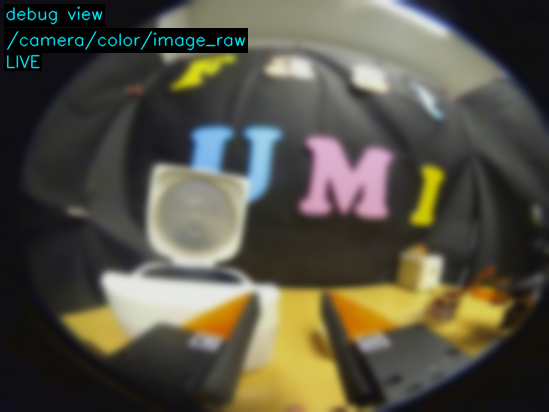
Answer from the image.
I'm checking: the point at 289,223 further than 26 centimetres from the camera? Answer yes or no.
yes
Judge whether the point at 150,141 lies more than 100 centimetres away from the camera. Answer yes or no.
no
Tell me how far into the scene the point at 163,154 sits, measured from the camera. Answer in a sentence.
From where the picture was taken, the point at 163,154 is about 60.1 centimetres away.
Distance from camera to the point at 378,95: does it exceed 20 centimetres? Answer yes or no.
yes
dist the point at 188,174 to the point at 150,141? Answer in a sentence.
A string stretched from the point at 188,174 to the point at 150,141 would measure 46.4 centimetres.
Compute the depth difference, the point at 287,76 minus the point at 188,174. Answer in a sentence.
Subtracting the depth of the point at 188,174 from that of the point at 287,76 gives 21.1 centimetres.
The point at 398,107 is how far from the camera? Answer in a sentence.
The camera sees the point at 398,107 at a depth of 54.8 centimetres.
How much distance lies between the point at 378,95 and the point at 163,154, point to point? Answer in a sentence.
The distance separating the point at 378,95 and the point at 163,154 is roughly 93.3 centimetres.
